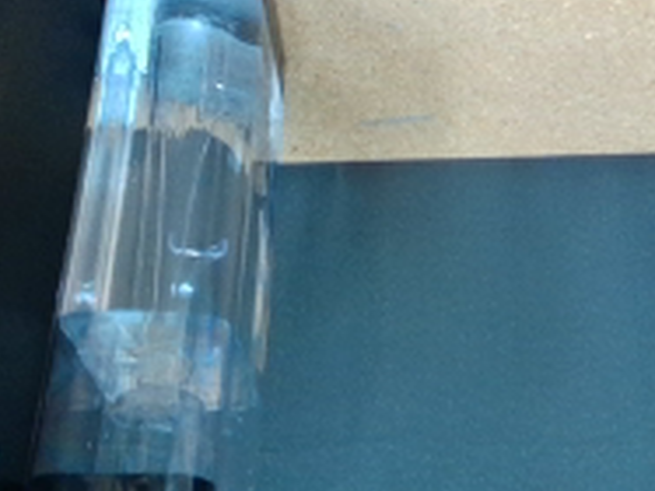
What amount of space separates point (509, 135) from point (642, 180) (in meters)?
0.093

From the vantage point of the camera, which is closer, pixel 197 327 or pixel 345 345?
pixel 197 327

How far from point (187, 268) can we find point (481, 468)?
23.9cm

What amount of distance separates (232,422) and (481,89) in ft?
0.927

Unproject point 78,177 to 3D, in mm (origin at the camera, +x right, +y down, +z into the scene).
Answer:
(-112, -31, 487)

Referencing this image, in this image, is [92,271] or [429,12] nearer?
[92,271]

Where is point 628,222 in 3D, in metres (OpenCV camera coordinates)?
(0.191, -0.014, 0.676)

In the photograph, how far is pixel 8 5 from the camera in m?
0.434

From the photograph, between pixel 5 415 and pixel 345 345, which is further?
pixel 345 345

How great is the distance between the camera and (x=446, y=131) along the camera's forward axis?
67.7 centimetres

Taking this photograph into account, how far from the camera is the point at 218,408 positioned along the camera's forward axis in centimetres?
43.4

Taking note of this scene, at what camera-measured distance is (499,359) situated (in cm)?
63.9

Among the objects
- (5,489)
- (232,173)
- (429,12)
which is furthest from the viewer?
(429,12)

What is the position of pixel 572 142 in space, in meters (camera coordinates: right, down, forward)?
(0.156, -0.066, 0.683)

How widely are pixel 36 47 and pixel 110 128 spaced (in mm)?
61

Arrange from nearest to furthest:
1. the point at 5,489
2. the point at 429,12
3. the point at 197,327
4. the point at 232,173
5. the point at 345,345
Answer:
1. the point at 5,489
2. the point at 197,327
3. the point at 232,173
4. the point at 429,12
5. the point at 345,345

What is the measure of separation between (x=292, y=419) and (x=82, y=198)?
215 mm

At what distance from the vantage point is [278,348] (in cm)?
65.7

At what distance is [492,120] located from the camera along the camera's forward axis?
66.5cm

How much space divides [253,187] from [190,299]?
0.259 feet

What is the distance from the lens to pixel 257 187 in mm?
514

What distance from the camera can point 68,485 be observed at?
407 mm

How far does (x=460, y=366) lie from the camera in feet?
2.099
